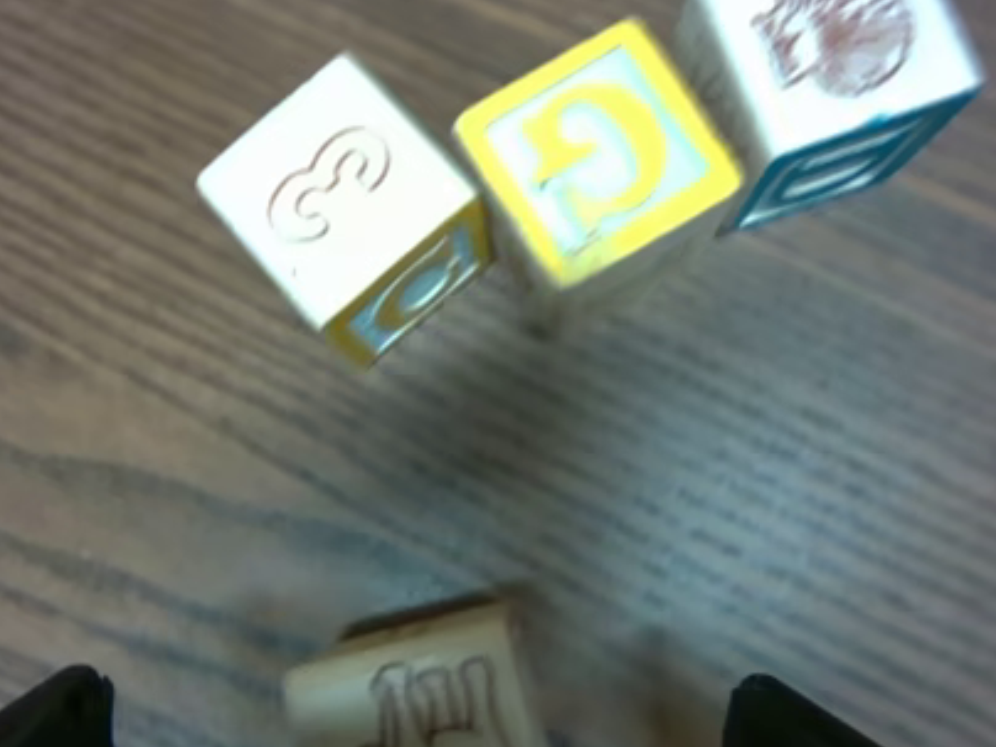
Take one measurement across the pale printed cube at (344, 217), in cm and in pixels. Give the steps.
Actual size ≈ 2.9 cm
Endpoints: (274, 278), (433, 142)
Apparent size = √((433 - 274)² + (278 - 142)²) = 209 px
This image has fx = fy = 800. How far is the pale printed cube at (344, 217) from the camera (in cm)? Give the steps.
Distance = focal length · actual size / apparent size = 800 · 2.9 / 209 = 11.1 cm
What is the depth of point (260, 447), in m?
0.139
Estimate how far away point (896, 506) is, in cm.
12.6
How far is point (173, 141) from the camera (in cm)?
14.9
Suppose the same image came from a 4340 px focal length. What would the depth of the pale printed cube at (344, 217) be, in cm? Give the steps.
Distance = focal length · actual size / apparent size = 4340 · 2.9 / 209 = 60.2 cm
